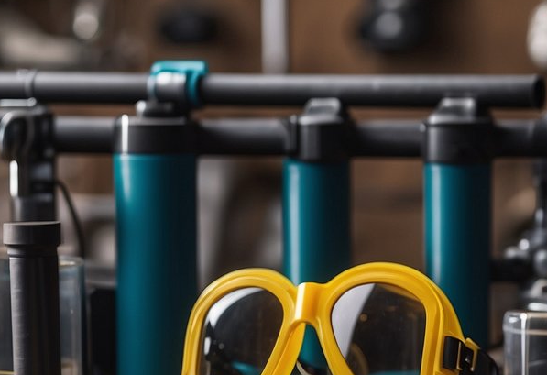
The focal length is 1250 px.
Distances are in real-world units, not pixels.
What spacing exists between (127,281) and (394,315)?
24 centimetres

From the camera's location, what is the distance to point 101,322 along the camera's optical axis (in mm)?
1120

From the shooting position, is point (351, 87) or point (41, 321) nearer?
point (41, 321)

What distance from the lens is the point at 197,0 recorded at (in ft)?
10.6

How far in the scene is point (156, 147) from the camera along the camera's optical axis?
3.45ft

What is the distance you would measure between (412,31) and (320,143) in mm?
2045

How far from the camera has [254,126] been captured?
1130 mm

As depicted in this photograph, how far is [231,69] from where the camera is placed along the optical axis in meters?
3.24

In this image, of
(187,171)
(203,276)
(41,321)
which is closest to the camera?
(41,321)

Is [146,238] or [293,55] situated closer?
[146,238]

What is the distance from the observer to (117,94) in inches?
45.7

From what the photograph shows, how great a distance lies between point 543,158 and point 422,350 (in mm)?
279

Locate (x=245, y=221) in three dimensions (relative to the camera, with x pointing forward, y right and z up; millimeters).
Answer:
(3116, -71, -84)

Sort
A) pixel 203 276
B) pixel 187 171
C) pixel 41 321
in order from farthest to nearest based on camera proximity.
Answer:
pixel 203 276
pixel 187 171
pixel 41 321

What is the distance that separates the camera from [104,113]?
2962mm

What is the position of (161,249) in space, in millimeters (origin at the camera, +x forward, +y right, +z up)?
(1049, -94, -52)

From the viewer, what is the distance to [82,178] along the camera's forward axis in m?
3.13

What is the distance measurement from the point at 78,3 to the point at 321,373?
2281mm

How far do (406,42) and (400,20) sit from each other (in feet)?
0.18

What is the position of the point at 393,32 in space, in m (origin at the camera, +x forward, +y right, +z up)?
(3.10, 0.29, 0.38)

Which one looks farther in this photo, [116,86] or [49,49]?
[49,49]

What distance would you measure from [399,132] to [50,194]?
1.03 feet

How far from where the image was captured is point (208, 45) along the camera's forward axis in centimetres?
325
